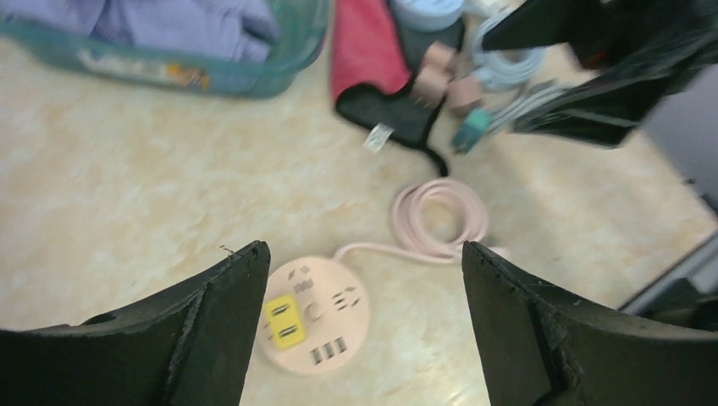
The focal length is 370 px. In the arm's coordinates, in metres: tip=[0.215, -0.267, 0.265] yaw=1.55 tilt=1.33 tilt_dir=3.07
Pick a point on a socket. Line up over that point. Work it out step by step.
Socket: at (326, 315)
Spot straight below the gripper: (318, 325)
Gap right in the picture: about 0.007 m
Gap up in the picture: about 0.009 m
Picture right, in the arm's axes = (cos(yaw), sin(yaw)) = (cos(1.55), sin(1.55)) = (0.021, 1.000)
Picture up, in the arm's axes = (-sin(yaw), cos(yaw)) = (-1.000, 0.021)
Move = gap right * picture right + gap up * picture up = 0.007 * (0.021, 1.000) + 0.009 * (-1.000, 0.021) = (-0.009, 0.007) m
Target = tip + move = (0.215, -0.267) + (-0.009, 0.007) = (0.206, -0.260) m
Length of the move = sqrt((-0.009)^2 + 0.007^2) = 0.011 m
Lined up to begin with (within 0.02 m)? 0.011 < 0.02, so yes
